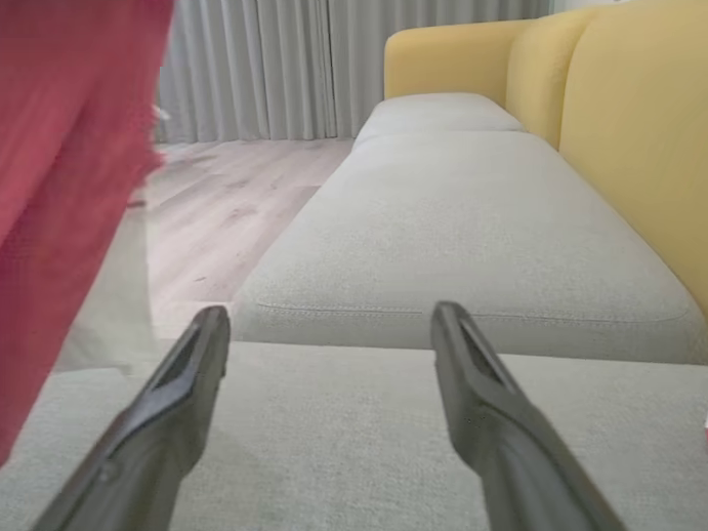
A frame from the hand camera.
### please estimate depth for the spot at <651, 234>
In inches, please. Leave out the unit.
31.3

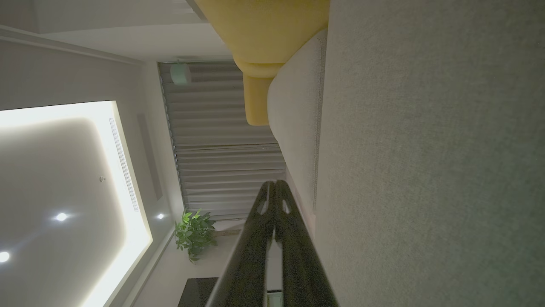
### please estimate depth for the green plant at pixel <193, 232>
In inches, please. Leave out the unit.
131.3

